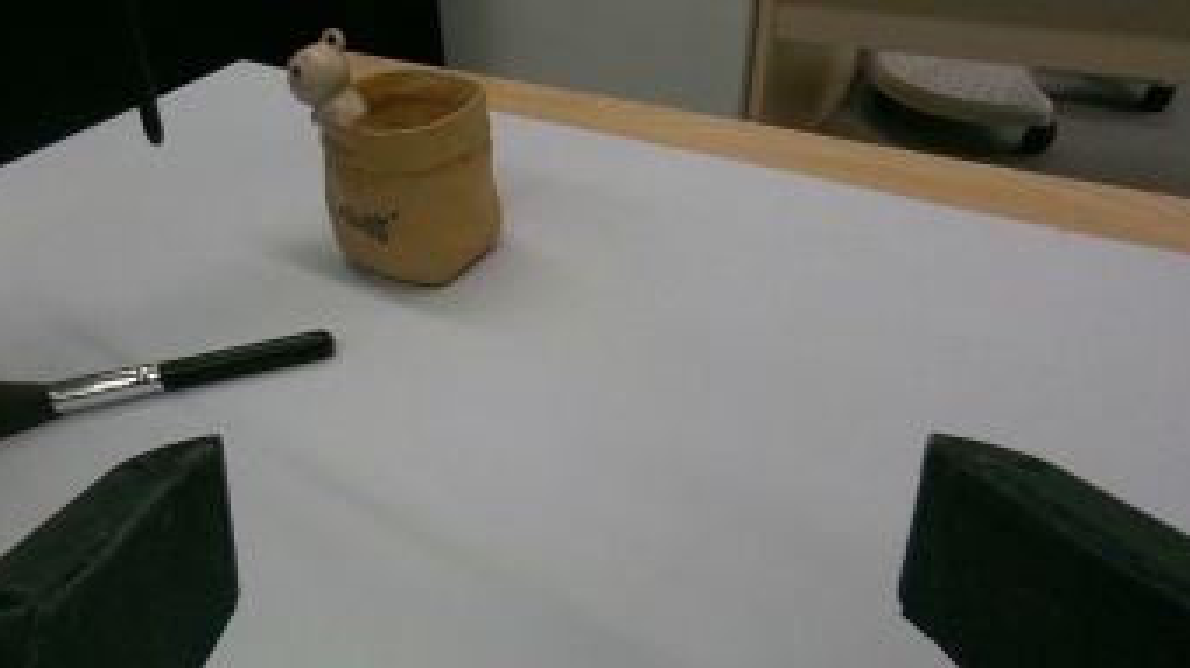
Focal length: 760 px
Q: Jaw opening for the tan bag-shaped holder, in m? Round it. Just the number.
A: 0.07
